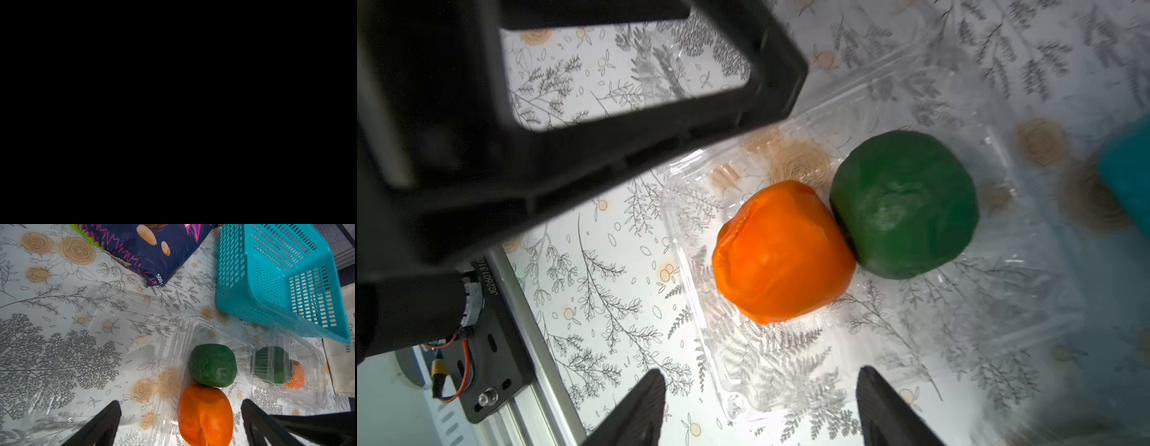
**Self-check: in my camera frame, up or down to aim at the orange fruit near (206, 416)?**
down

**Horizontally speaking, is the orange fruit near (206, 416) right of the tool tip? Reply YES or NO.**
YES

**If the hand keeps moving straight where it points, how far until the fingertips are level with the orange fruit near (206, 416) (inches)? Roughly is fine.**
1

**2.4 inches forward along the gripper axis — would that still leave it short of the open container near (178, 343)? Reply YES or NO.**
YES

